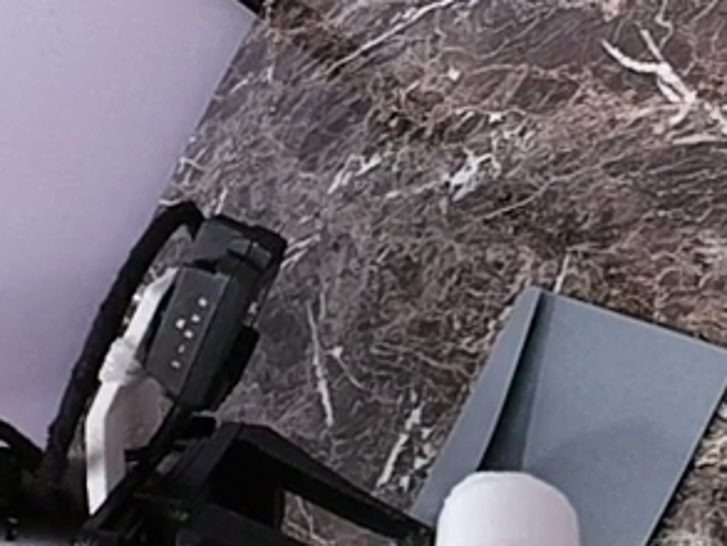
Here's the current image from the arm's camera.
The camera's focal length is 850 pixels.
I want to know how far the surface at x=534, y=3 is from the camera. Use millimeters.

461 millimeters

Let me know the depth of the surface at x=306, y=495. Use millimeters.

284 millimeters

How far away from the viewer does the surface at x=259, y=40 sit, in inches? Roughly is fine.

30 inches

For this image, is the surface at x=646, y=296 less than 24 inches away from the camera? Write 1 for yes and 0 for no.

1

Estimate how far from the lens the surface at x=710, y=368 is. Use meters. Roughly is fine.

0.27 meters

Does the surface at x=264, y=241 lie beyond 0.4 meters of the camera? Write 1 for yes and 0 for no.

0

